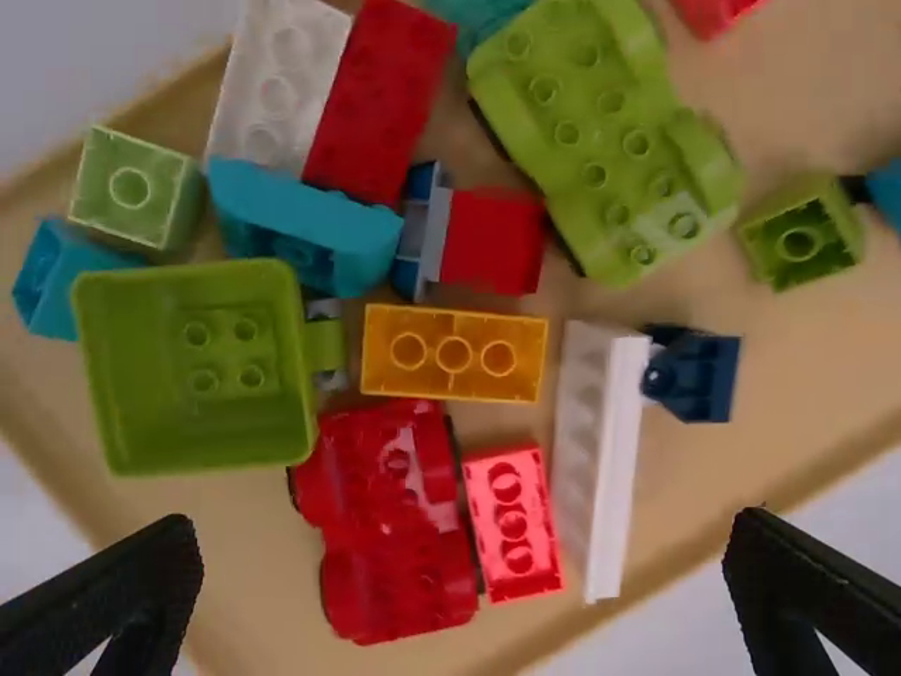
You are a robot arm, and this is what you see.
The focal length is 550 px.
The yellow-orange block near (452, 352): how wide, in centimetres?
About 3.2 centimetres
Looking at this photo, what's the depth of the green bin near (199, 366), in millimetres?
About 179 millimetres
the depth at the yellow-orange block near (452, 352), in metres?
About 0.193 metres
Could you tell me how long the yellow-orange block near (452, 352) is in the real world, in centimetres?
About 6.4 centimetres
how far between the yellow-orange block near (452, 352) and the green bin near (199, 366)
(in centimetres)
About 8.4 centimetres
